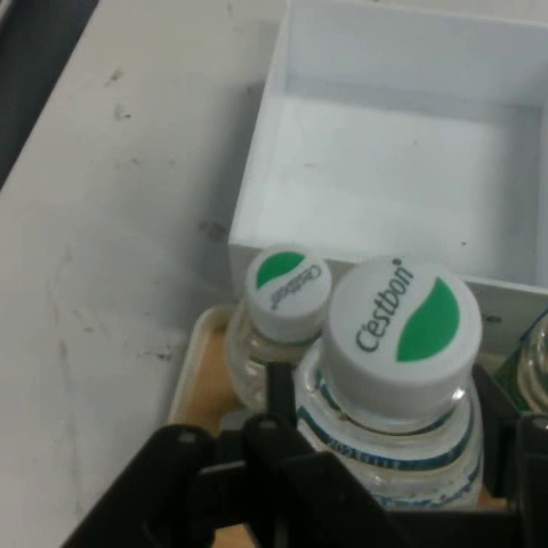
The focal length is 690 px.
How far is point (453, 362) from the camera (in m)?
0.140
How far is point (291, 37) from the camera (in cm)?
49.7
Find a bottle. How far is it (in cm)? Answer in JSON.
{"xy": [389, 373], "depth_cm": 13.9}
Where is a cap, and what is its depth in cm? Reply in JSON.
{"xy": [288, 288], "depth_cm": 24.8}
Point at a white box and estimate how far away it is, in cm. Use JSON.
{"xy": [450, 139], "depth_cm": 50.6}
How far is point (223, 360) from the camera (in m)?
0.434
